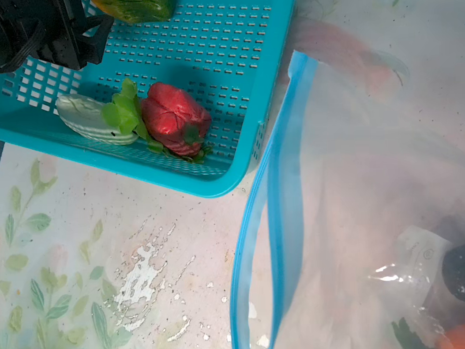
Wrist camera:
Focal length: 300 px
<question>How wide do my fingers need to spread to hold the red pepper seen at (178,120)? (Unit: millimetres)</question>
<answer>72 millimetres</answer>
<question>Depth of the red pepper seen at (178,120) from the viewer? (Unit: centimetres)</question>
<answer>30.6 centimetres</answer>
